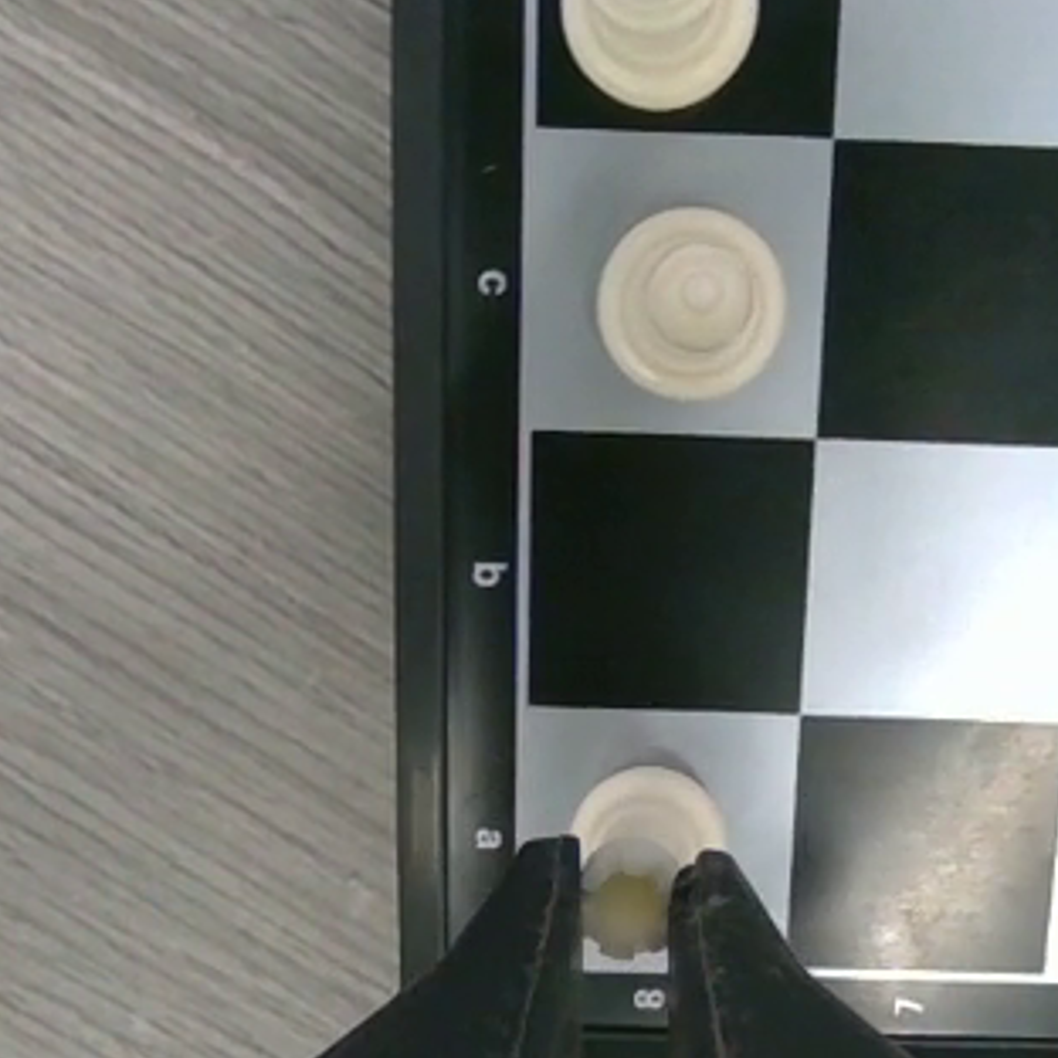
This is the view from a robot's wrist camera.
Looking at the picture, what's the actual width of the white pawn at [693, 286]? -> 2.0 cm
